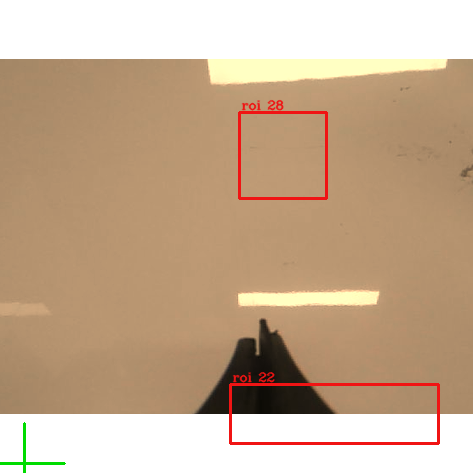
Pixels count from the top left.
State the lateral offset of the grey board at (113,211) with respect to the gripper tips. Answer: Left: 12.1 centimeters.
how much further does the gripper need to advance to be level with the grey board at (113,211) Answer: Roughly 23.7 centimeters.
